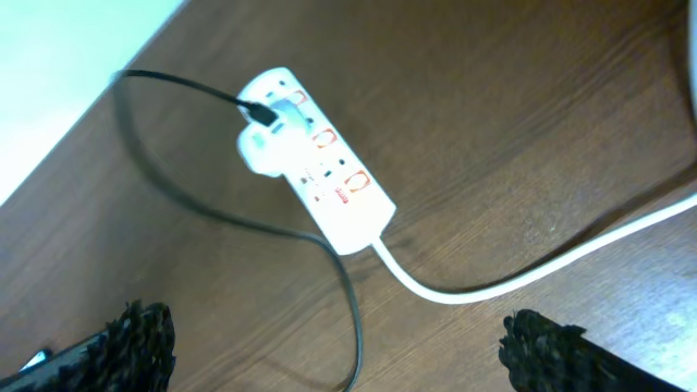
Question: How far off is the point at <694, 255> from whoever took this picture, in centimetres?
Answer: I'd estimate 25.5 centimetres.

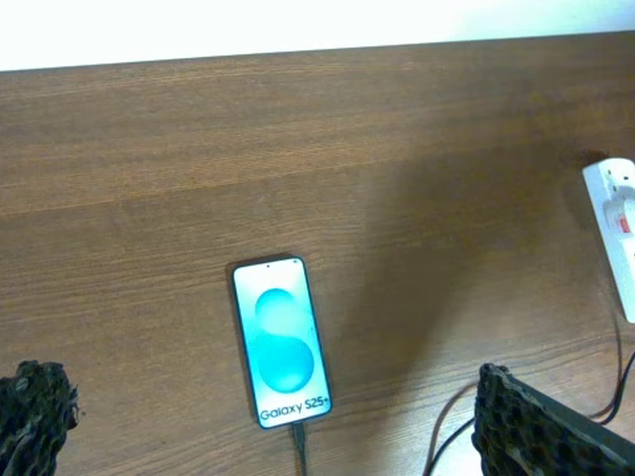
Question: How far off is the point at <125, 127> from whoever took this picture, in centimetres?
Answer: I'd estimate 42.7 centimetres.

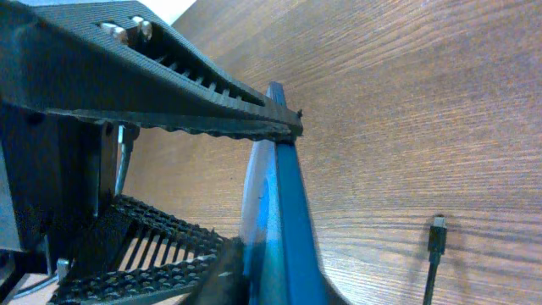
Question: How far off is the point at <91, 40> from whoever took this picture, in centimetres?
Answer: I'd estimate 6.2 centimetres.

